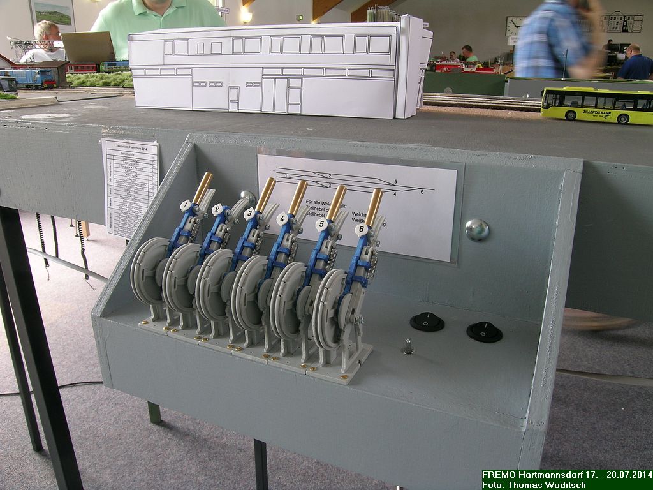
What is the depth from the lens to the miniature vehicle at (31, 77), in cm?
133.2
